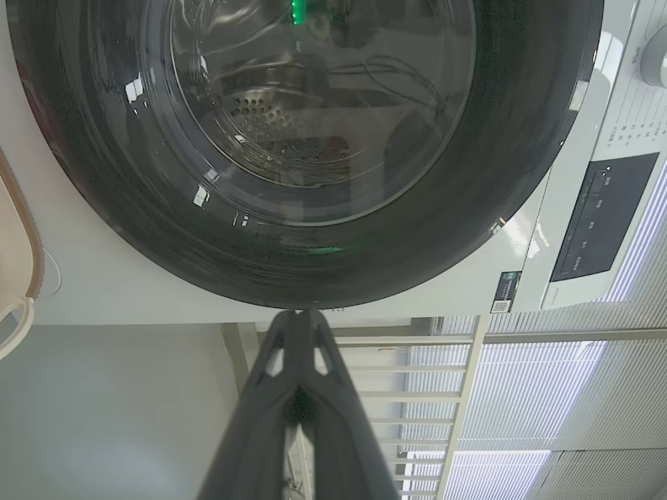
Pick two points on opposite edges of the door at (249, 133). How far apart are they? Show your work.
Physical size: about 48.2 cm
Edges: (43, 133), (565, 133)
Size in the image = 565 - 43 = 522 px
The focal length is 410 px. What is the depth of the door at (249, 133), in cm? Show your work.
Distance from the camera = focal length * physical size / size in the image = 410 * 48.2 / 522 = 37.9 cm
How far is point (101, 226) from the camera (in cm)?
48.6
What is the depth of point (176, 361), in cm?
125.3
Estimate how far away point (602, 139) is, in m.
0.406
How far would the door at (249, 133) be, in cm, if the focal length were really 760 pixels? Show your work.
Distance from the camera = focal length * physical size / size in the image = 760 * 48.2 / 522 = 70.2 cm
